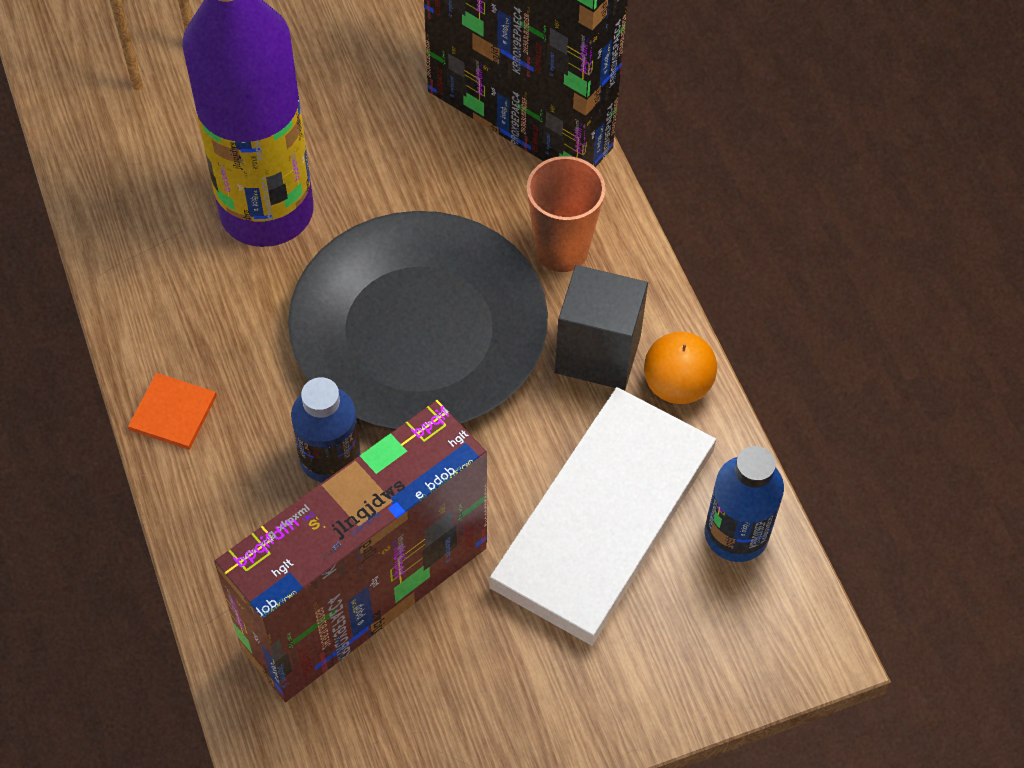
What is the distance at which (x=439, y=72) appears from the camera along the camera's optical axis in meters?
1.711

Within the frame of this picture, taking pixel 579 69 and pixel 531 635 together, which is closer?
pixel 531 635

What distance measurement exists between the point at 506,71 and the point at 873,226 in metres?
1.144

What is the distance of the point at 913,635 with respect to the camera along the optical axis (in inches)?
91.50

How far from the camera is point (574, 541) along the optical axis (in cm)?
148.4

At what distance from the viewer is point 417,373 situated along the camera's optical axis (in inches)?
62.44

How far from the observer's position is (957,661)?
2307mm

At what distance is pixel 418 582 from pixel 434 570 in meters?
0.017

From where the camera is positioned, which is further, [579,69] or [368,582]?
[579,69]

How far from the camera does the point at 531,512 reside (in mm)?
1523

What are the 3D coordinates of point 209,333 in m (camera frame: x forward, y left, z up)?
(1.609, 0.269, 0.045)

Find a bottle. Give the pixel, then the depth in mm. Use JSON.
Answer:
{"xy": [744, 505], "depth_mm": 1424}

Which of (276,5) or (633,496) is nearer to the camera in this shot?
(633,496)

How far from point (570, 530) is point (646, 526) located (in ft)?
0.206

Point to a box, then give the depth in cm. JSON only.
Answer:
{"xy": [602, 515], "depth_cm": 149.7}

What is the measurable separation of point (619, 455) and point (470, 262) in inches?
9.52

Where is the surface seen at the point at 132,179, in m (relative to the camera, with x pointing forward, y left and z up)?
(1.693, 0.355, 0.191)

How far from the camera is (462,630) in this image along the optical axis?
146.9cm

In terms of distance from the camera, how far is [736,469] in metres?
1.413
